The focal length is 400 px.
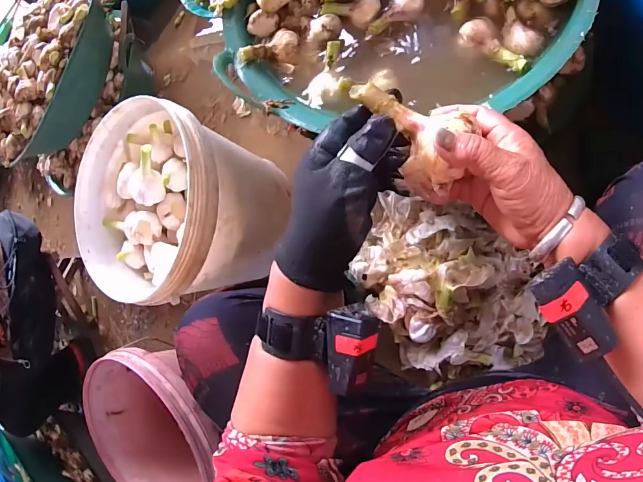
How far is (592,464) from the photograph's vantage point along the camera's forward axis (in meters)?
0.165

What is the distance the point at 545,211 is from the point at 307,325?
191 millimetres

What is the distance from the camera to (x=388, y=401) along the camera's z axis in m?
0.421

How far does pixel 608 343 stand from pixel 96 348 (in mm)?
1401

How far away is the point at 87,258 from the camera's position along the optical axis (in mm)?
622

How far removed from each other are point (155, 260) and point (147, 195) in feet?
0.326

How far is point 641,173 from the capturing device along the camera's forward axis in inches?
9.94

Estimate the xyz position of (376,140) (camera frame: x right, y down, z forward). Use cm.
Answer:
(3.8, -7.0, 27.2)

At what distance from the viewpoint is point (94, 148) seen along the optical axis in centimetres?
62.1

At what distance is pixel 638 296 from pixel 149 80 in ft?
4.029

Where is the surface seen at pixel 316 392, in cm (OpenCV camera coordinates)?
(-1.0, 12.2, 31.0)

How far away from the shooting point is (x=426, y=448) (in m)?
0.248

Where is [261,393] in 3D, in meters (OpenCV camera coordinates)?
(-0.053, 0.120, 0.297)

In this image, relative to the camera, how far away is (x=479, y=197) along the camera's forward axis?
302 millimetres

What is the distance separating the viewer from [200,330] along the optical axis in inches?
15.47

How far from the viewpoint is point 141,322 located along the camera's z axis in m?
1.067

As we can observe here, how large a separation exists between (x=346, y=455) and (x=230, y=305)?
0.642ft
